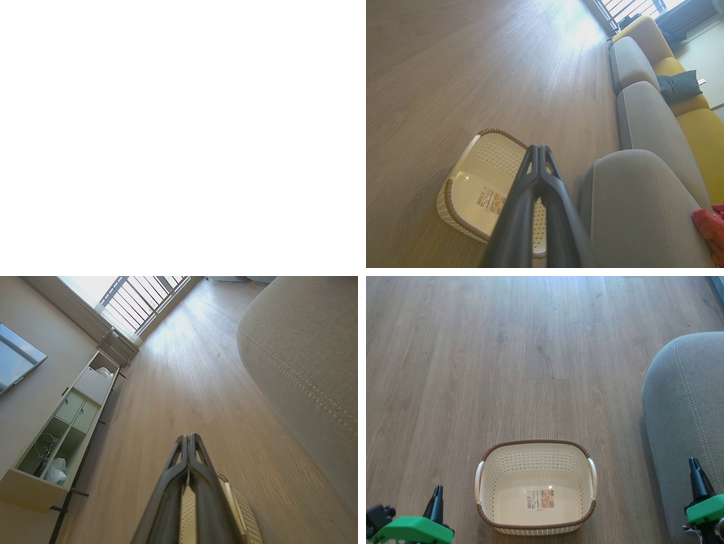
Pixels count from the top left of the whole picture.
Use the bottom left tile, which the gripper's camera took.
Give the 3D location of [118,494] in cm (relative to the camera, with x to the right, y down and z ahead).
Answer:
(-33.9, 48.4, 106.0)

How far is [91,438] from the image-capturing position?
6.684 ft

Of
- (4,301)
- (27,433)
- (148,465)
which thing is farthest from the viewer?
(4,301)

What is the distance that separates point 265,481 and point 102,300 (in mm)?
3737

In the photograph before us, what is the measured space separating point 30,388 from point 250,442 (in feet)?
6.920

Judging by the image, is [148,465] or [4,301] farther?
[4,301]

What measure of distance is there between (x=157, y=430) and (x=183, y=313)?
1.938 metres

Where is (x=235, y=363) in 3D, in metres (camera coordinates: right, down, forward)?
(0.295, -0.240, 0.956)

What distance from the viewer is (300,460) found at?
0.478 m

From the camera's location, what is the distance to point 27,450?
3.952 feet

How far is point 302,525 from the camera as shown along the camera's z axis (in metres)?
0.399

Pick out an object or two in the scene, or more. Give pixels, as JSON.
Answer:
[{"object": "barred window", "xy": [135, 294]}]

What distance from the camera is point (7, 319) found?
6.984 ft

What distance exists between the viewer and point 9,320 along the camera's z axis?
2131mm

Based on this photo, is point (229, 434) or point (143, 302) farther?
point (143, 302)

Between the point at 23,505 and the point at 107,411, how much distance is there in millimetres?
1266

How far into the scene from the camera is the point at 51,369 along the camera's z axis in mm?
2172

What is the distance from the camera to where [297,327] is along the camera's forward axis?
9.45 inches
